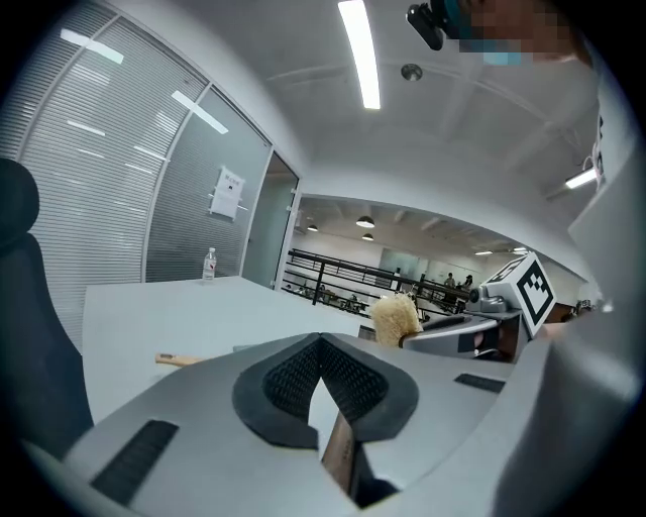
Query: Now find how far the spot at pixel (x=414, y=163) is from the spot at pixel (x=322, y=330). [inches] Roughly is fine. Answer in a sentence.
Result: The segment joining the spot at pixel (x=322, y=330) and the spot at pixel (x=414, y=163) has a length of 97 in.
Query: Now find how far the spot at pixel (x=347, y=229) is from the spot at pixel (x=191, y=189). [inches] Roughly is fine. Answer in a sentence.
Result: The segment joining the spot at pixel (x=191, y=189) and the spot at pixel (x=347, y=229) has a length of 172 in.
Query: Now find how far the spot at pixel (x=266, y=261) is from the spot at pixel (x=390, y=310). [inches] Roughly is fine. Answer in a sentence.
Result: The segment joining the spot at pixel (x=390, y=310) and the spot at pixel (x=266, y=261) has a length of 93 in.
